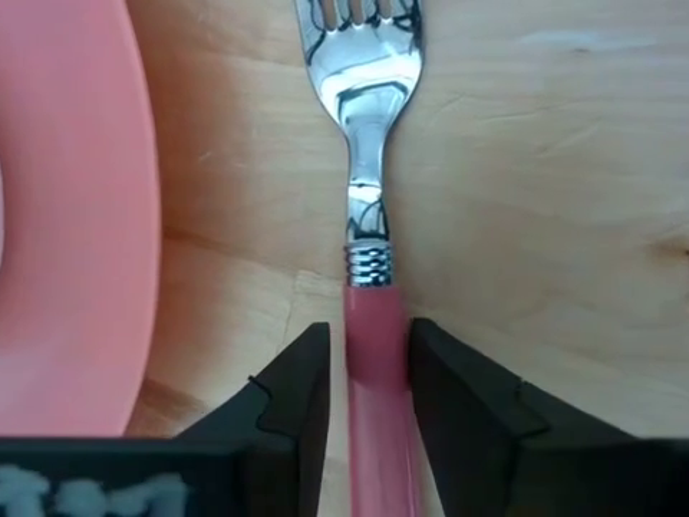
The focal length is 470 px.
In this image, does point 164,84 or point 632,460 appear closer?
point 632,460

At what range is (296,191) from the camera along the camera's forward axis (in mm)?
100

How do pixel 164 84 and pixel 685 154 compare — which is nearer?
pixel 685 154

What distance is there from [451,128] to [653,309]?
0.159 feet

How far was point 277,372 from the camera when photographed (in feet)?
0.251

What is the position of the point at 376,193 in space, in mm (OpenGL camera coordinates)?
(6, 13, -92)

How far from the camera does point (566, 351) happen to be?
0.295 ft

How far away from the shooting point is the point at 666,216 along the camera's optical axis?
0.266ft

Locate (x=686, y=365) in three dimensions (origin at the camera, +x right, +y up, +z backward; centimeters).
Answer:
(6.1, -1.9, -8.5)

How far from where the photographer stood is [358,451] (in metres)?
0.099

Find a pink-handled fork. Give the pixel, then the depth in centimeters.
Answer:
[363,216], 9.3 centimeters

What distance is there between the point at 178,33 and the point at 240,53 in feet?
0.052

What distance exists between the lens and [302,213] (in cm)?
10.1

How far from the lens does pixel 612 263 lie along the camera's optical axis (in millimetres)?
85

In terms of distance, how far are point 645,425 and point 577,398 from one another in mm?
12

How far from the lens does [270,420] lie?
0.061 m
